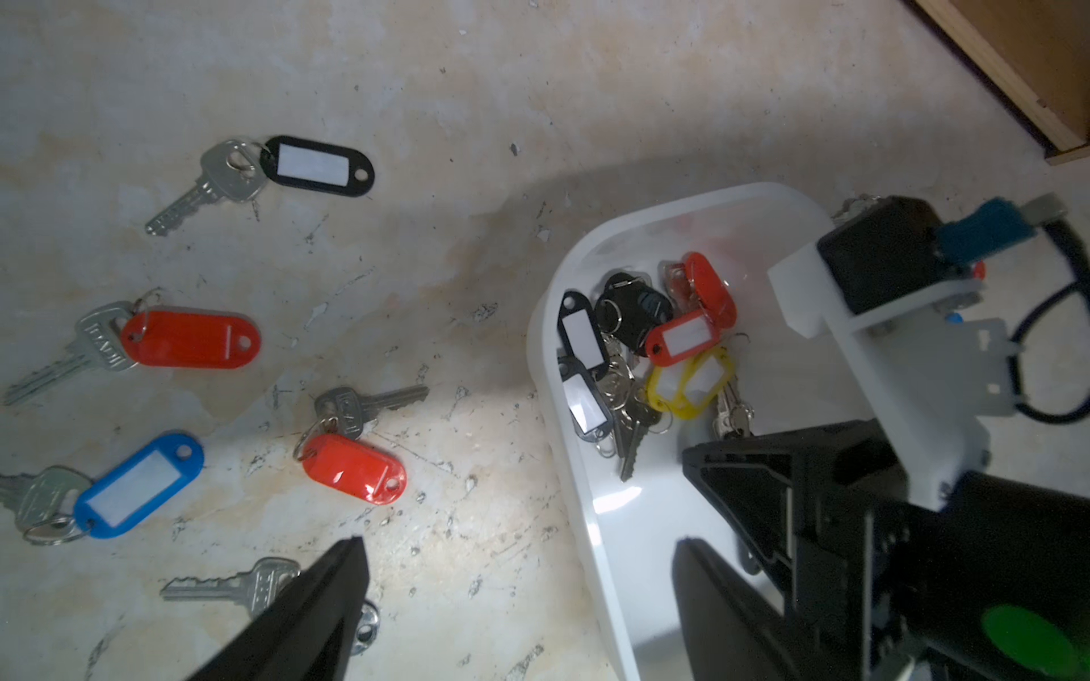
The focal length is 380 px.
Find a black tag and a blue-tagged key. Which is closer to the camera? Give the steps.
Black tag: pixel (361, 171), depth ≈ 18.7 cm
Blue-tagged key: pixel (164, 466), depth ≈ 16.2 cm
Compare the depths: 16.2 < 18.7
Closer: blue-tagged key
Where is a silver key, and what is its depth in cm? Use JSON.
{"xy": [225, 180], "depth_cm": 17.2}
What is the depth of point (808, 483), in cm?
13.2
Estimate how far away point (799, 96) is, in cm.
26.4
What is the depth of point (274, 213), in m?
0.177
